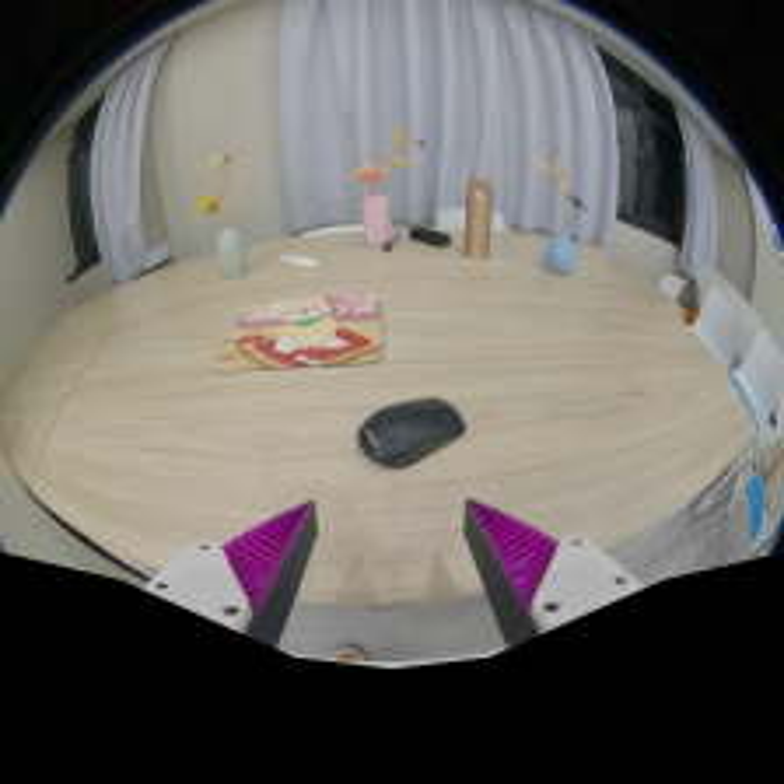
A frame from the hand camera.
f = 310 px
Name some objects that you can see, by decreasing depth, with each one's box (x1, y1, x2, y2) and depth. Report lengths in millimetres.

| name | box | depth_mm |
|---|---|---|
| white chair | [434, 206, 508, 231] | 1189 |
| pink vase | [364, 196, 392, 248] | 672 |
| blue vase | [546, 231, 578, 276] | 611 |
| light green vase | [217, 228, 245, 280] | 596 |
| brown tumbler | [462, 175, 494, 259] | 577 |
| colorful mouse pad | [214, 294, 382, 371] | 456 |
| black computer mouse | [357, 399, 466, 469] | 282 |
| white plastic object | [144, 539, 252, 630] | 70 |
| white plastic object | [532, 536, 644, 634] | 70 |

